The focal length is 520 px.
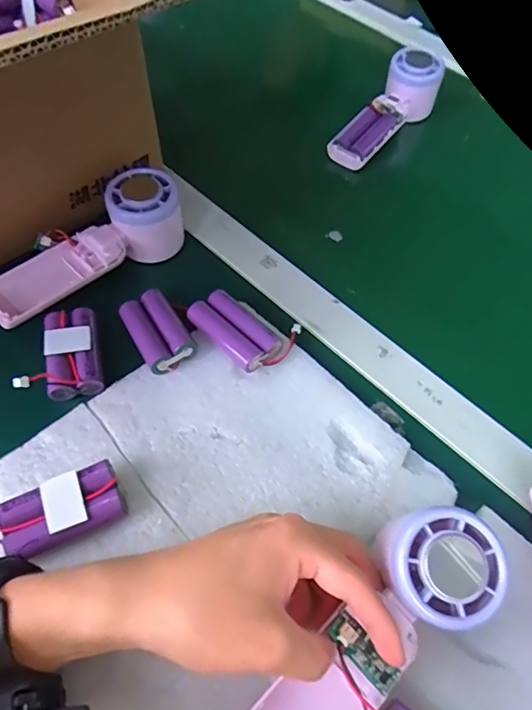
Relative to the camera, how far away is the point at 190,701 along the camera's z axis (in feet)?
0.858

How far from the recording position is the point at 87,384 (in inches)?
13.66

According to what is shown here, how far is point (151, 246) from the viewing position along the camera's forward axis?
42.4 centimetres

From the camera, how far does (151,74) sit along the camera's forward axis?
81.5cm

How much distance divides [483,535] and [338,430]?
11.5 cm

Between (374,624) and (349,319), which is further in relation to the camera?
(349,319)

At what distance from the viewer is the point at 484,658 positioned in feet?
0.918

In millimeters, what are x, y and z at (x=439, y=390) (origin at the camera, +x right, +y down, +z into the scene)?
(128, 26, 382)

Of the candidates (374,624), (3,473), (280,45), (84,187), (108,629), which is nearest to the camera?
(108,629)

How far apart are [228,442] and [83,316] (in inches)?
5.64

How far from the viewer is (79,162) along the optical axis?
37.8cm

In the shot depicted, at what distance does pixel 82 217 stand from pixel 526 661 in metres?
0.440

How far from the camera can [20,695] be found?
0.226 meters

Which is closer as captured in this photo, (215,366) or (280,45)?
(215,366)

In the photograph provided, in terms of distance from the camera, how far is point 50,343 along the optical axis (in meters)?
0.356

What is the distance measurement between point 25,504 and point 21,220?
0.214m

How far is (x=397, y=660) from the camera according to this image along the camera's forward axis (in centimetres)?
24.0

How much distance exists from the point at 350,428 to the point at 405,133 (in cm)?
39.5

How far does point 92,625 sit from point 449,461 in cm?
24.0

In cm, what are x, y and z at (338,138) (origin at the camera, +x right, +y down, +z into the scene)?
(7.3, -22.0, 52.4)

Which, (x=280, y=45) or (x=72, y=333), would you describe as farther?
(x=280, y=45)

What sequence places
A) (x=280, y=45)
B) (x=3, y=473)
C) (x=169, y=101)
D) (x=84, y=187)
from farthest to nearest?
(x=280, y=45) > (x=169, y=101) > (x=84, y=187) > (x=3, y=473)

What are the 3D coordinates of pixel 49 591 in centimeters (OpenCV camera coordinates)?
(-9.5, 10.4, 22.6)
